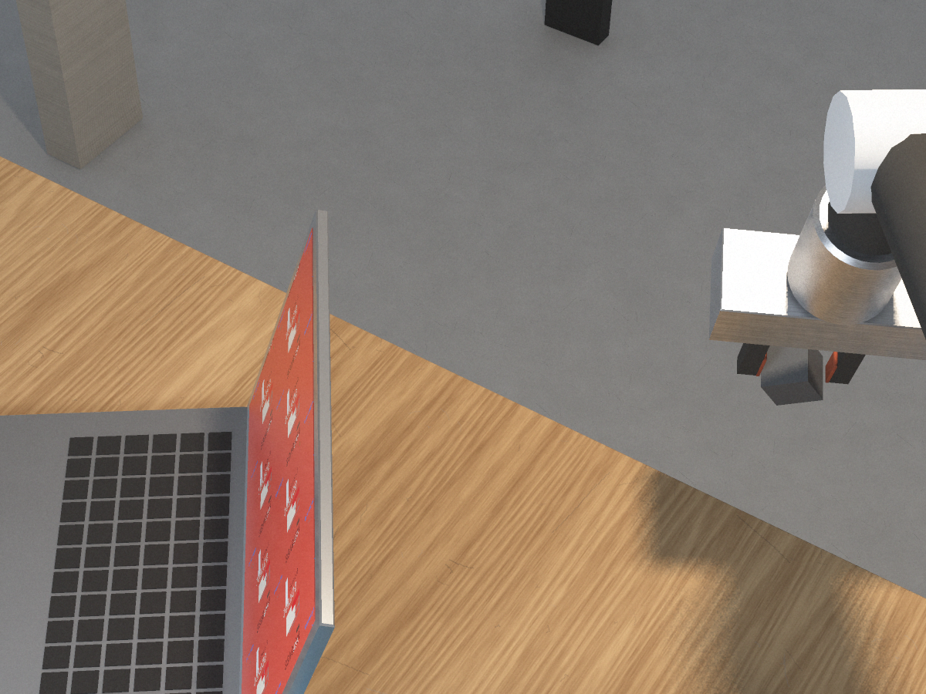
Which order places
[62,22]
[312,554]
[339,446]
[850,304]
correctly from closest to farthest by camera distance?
[312,554] < [850,304] < [339,446] < [62,22]

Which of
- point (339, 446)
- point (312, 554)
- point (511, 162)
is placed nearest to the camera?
point (312, 554)

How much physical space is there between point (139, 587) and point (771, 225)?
5.884 feet

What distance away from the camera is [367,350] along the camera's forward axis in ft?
4.174

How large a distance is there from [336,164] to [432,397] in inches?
63.46

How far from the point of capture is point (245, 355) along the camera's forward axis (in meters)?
1.267

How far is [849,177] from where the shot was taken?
873mm

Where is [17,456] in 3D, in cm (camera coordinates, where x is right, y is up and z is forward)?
(-30.5, -7.5, 118.1)

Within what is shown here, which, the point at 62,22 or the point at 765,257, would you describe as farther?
the point at 62,22

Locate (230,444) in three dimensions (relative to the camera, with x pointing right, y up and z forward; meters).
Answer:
(-0.160, -0.067, 1.191)

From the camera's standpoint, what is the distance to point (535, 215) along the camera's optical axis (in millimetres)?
2732

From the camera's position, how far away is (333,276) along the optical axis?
103.49 inches

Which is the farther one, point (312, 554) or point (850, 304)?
point (850, 304)

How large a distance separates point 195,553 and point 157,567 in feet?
0.086

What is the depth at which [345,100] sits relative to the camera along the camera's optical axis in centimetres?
292.2

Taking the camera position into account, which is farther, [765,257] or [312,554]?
[765,257]

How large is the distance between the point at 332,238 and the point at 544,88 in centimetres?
51.4

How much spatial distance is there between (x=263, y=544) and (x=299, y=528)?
106 mm

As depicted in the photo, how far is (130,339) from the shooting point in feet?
4.184

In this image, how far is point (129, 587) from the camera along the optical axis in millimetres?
1107

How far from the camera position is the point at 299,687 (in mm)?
913

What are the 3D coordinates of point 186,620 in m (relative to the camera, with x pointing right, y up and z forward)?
(-0.175, -0.173, 1.090)

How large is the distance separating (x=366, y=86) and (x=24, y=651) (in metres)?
1.982
